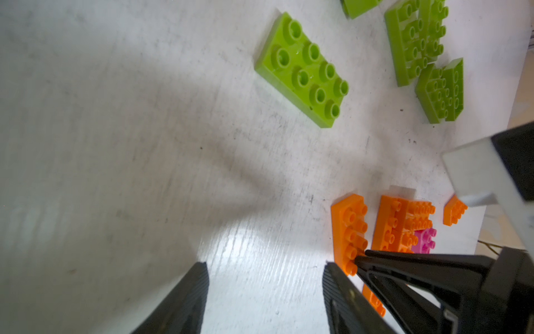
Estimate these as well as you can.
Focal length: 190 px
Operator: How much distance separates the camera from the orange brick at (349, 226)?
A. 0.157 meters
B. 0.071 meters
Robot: A
